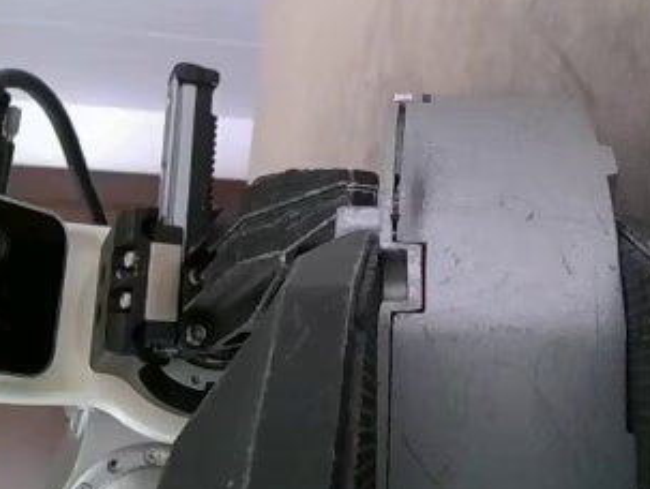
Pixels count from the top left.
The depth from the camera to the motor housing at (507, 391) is three inches.
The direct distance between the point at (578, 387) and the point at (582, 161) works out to one inch.
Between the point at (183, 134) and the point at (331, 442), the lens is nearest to the point at (331, 442).
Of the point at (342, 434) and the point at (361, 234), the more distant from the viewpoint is the point at (361, 234).
